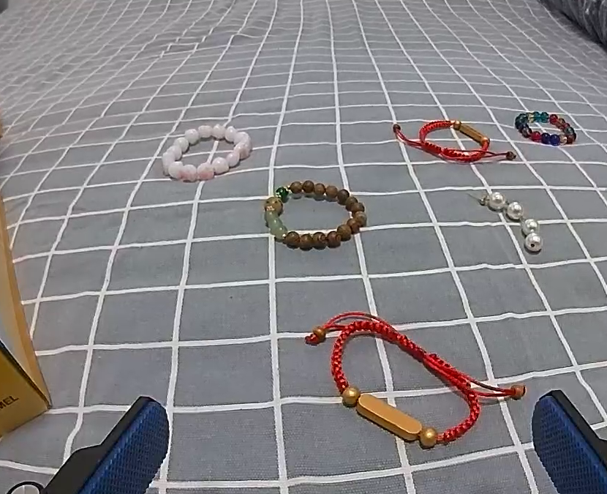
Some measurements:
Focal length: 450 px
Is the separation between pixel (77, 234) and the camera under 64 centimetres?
yes
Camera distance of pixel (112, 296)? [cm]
23.9 centimetres
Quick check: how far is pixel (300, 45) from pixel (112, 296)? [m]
0.483 metres
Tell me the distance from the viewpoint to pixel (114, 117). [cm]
43.0 centimetres
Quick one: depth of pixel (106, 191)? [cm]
31.6 centimetres
